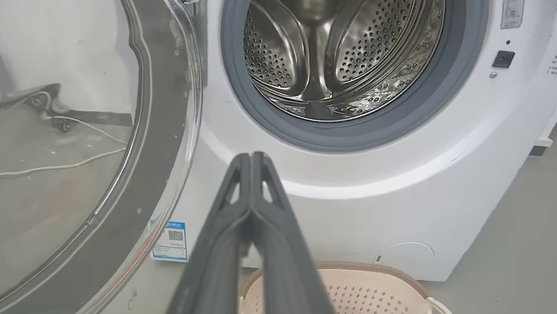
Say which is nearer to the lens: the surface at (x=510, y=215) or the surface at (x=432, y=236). The surface at (x=432, y=236).
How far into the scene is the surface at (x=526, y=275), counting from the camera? 75.9cm.
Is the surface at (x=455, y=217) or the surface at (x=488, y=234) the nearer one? The surface at (x=455, y=217).
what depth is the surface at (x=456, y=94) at 46.4cm.
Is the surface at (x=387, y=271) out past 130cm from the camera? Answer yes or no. No.
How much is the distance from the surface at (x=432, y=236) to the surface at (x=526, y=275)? 35.8cm.
